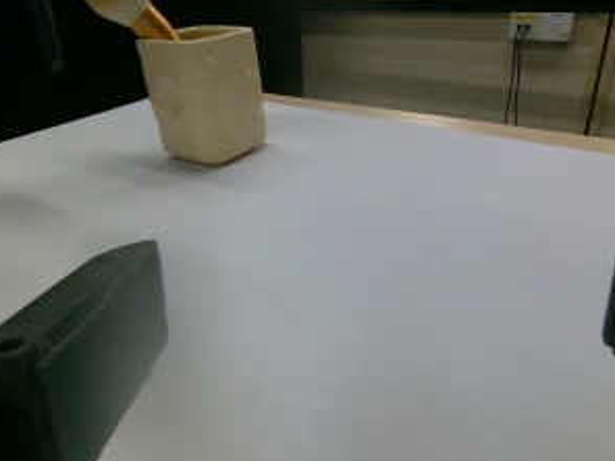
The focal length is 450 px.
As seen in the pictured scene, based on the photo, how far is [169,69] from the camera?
0.375 metres

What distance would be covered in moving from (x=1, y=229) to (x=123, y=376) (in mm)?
335

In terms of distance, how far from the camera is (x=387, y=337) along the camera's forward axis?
0.694 ft

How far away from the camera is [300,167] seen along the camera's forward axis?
0.397m

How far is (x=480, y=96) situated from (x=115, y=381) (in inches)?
61.97

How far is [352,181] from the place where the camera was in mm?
362

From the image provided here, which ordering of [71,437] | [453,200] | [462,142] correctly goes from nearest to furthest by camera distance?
[71,437] → [453,200] → [462,142]

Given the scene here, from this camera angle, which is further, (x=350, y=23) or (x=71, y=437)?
(x=350, y=23)

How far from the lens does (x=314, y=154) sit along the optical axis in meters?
0.419

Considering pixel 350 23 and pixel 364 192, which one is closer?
pixel 364 192

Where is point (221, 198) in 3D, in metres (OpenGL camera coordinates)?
(-0.067, 0.025, -0.359)

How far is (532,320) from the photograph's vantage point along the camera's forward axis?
209 mm

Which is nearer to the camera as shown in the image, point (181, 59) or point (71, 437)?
point (71, 437)

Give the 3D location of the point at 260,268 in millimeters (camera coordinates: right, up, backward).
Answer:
(-27, -23, -270)

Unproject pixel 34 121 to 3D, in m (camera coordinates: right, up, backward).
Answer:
(-0.487, 0.196, -0.840)

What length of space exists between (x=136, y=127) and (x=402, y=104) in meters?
1.251

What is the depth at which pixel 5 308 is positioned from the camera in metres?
0.264

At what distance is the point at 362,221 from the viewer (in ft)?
1.005

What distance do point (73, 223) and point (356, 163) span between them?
22.7 cm

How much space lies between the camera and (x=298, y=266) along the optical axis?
268mm

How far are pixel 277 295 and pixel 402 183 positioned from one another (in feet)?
0.511

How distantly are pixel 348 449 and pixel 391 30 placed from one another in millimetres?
1567

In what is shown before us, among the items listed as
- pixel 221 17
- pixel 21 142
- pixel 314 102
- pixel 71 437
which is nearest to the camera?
pixel 71 437
